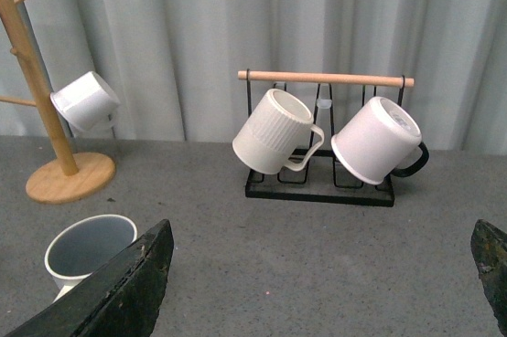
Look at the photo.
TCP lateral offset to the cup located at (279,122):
17 mm left.
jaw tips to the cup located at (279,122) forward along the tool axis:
351 mm.
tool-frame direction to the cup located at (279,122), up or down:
Down.
